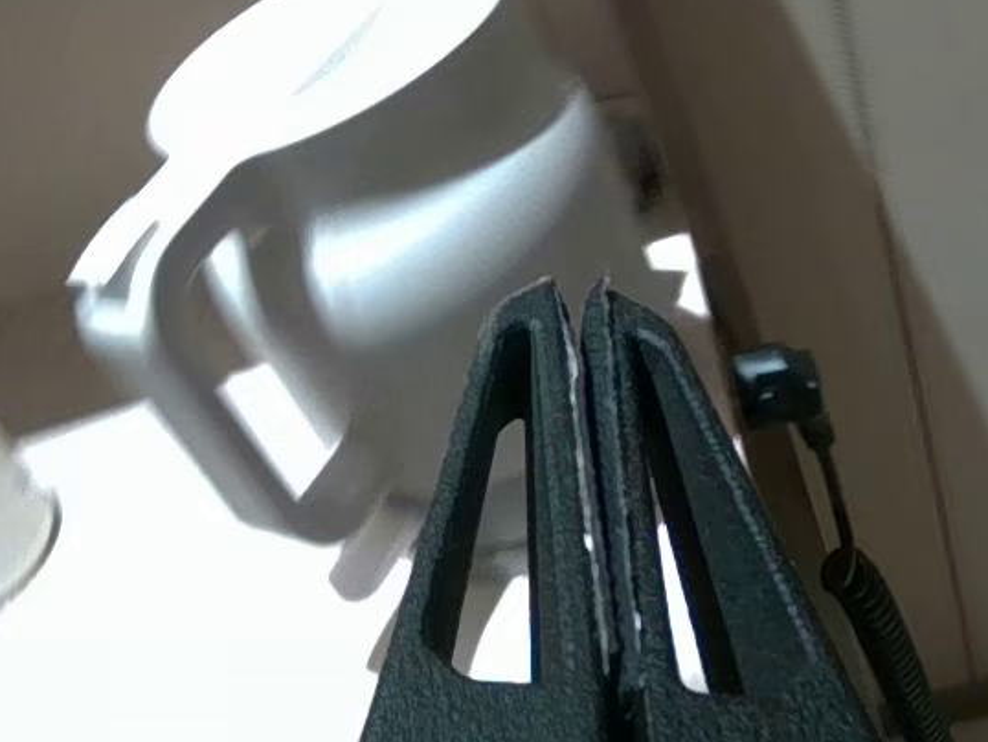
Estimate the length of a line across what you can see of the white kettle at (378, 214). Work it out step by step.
True size ≈ 16.3 cm
Edge pixels: (158, 408), (554, 60)
Size in the image = √((554 − 158)² + (408 − 60)²) = 527 px
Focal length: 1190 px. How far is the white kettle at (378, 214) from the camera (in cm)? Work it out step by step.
Distance = focal length × true size / size in the image = 1190 × 16.3 / 527 = 36.8 cm
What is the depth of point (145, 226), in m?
0.333
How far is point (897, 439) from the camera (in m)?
0.909
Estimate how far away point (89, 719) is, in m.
0.476
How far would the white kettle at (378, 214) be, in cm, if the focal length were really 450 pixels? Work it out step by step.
Distance = focal length × true size / size in the image = 450 × 16.3 / 527 = 13.9 cm
